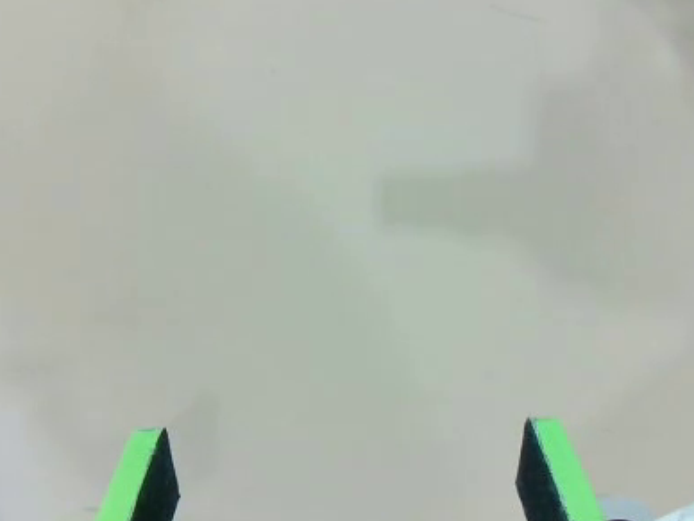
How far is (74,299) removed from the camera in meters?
0.392

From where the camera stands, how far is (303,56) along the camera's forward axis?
0.323 metres

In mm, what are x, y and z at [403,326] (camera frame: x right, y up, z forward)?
(30, -36, 348)

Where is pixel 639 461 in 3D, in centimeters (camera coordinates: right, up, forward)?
(16.9, -11.6, 33.7)

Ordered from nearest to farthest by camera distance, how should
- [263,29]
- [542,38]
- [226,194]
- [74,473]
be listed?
[542,38] → [263,29] → [226,194] → [74,473]

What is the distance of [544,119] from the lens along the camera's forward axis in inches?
11.99

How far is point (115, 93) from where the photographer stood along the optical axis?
1.150 ft

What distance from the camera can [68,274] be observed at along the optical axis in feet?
1.273

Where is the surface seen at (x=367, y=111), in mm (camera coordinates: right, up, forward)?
(10, 75, 323)

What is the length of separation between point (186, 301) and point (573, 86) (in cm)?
24.4

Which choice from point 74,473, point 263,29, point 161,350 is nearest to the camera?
point 263,29

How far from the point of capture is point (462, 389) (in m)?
0.350

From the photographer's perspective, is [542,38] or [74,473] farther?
[74,473]

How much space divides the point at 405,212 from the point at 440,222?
19mm

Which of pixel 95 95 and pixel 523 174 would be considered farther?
pixel 95 95

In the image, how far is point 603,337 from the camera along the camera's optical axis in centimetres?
32.5

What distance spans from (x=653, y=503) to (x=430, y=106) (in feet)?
0.872

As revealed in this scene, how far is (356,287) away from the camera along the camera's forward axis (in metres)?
0.348

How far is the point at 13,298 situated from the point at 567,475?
15.68 inches

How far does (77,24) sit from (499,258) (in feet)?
0.905

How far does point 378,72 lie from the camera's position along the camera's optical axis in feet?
1.039

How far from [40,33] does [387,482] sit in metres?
0.346

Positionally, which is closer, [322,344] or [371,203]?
[371,203]
